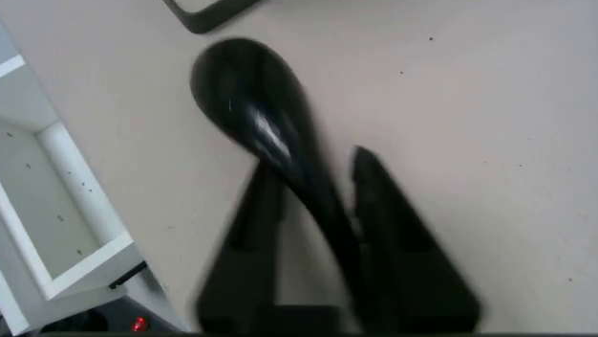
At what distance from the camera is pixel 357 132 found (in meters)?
0.129

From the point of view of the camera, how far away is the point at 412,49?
0.139m

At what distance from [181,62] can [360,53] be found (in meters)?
0.079

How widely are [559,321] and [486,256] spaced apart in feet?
0.114

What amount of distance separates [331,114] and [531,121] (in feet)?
0.289

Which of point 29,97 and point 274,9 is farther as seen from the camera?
point 29,97

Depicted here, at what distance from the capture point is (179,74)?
0.133 m

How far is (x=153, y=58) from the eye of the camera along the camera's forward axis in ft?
0.440

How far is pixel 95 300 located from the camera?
17.89 inches

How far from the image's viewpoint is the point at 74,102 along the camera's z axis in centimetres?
13.0

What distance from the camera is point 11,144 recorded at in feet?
1.544

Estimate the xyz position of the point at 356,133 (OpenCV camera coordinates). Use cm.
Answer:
(2.3, -1.4, 12.9)

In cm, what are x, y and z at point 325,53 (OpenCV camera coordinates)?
(1.1, -5.0, 13.6)

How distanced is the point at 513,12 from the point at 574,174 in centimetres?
7.9

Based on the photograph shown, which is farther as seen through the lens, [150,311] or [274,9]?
[150,311]

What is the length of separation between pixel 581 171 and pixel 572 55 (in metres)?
0.055

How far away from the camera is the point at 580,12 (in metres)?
0.148

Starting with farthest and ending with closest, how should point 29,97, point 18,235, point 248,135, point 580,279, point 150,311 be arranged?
1. point 150,311
2. point 29,97
3. point 18,235
4. point 580,279
5. point 248,135

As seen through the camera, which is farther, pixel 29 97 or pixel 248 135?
pixel 29 97

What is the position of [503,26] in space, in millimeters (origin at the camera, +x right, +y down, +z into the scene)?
(95, -66, 144)

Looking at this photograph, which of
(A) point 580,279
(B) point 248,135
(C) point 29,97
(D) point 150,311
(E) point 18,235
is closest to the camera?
(B) point 248,135

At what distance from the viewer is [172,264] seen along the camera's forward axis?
118 millimetres

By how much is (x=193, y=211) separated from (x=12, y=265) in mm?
391
